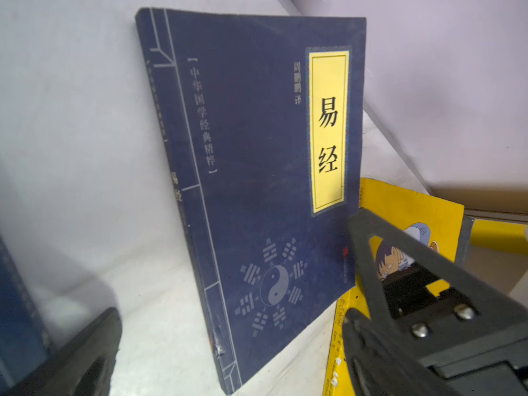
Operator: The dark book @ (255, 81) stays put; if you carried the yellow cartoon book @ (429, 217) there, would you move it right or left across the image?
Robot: left
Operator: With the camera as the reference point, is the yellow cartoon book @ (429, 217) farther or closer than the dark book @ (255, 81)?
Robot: farther
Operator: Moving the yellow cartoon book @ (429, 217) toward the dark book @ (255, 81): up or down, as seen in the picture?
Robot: up
